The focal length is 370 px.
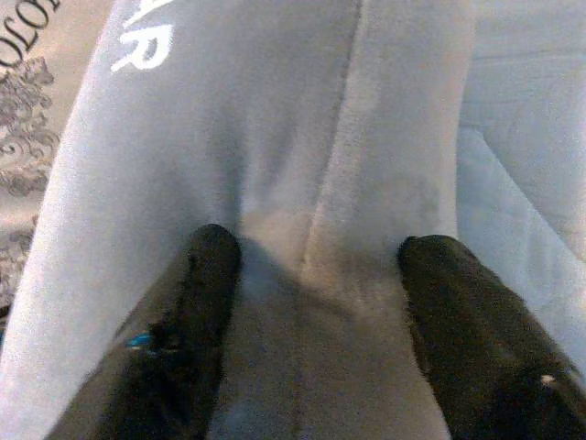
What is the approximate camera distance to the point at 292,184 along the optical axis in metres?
0.096

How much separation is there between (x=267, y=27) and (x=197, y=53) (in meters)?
0.022

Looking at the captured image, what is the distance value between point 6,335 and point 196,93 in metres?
0.086

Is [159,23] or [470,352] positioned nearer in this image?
[470,352]

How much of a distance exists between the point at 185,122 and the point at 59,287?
57mm

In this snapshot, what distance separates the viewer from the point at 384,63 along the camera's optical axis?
0.306ft

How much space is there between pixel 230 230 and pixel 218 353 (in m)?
0.036

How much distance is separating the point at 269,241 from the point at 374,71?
5.1cm

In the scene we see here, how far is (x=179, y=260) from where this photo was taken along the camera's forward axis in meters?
0.080

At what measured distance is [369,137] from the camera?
94 mm

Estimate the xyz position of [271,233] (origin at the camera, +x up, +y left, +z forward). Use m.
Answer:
(-0.005, 0.005, 0.097)

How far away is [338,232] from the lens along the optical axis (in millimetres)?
93

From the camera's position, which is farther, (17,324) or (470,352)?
(17,324)

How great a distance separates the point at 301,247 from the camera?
0.094 m

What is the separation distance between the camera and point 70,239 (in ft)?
0.335

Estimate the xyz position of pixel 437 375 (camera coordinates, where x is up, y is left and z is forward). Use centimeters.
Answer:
(-3.3, -3.0, 7.5)

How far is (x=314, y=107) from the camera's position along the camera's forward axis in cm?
9.4

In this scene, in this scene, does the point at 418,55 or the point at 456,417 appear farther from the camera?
the point at 418,55

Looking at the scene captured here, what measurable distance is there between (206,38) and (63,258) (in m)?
0.073

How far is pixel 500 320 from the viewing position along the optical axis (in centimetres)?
6.3

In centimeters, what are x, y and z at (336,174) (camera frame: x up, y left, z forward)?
(1.0, -1.1, 9.3)
